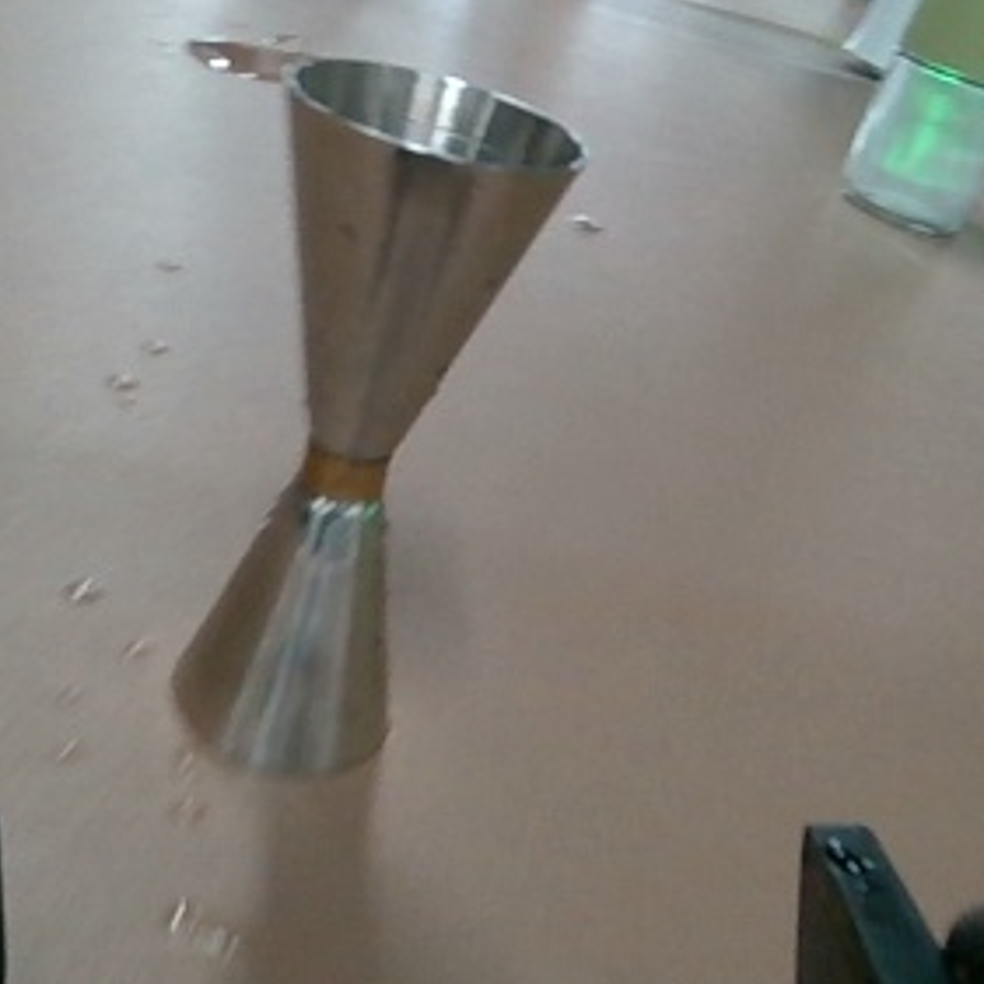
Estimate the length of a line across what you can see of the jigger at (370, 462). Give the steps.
Real size ~ 12.4 cm
Opposite edges: (314, 772), (441, 80)
Apparent size = sqrt((441 - 314)**2 + (772 - 80)**2) = 704 px
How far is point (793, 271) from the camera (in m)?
0.608
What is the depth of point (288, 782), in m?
0.239
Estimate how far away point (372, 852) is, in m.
0.230
